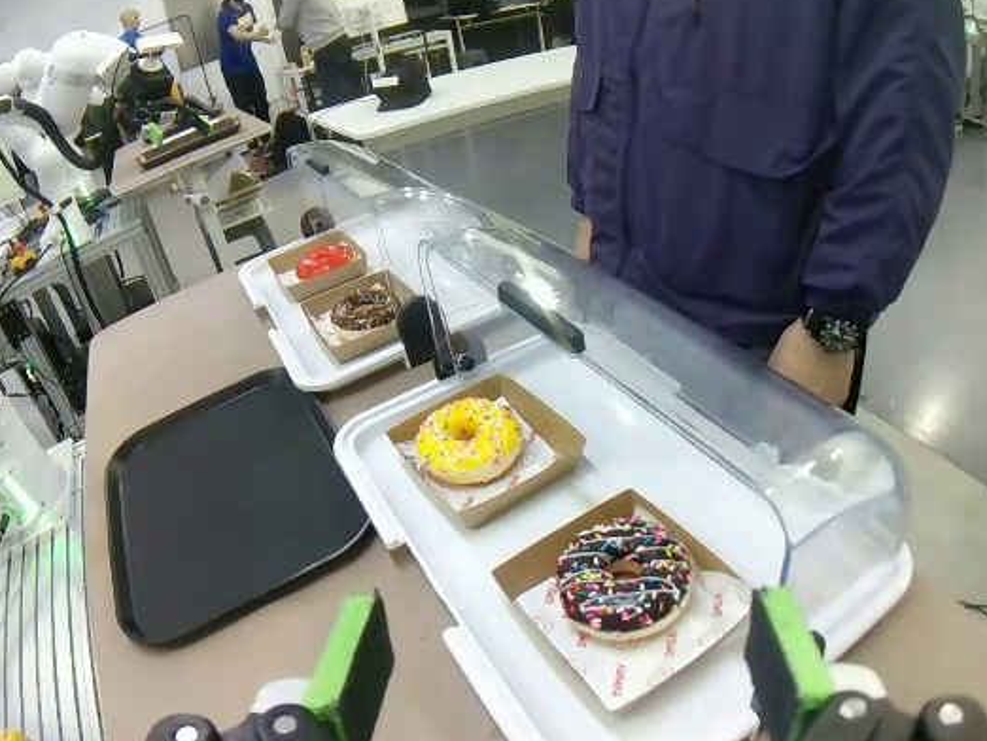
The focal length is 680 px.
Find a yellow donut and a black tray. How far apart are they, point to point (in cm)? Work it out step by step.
Yellow donut: at (467, 441), depth ~ 58.6 cm
Black tray: at (231, 501), depth ~ 61.8 cm
Difference across the image ~ 25.0 cm
Depth difference = 61.8 - 58.6 = 3.2 cm
Distance = sqrt(difference across the image**2 + depth difference**2) = sqrt(25.0**2 + 3.2**2) = 25.2 cm
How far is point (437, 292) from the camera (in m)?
0.666
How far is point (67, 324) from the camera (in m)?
2.294
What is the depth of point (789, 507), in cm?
30.6
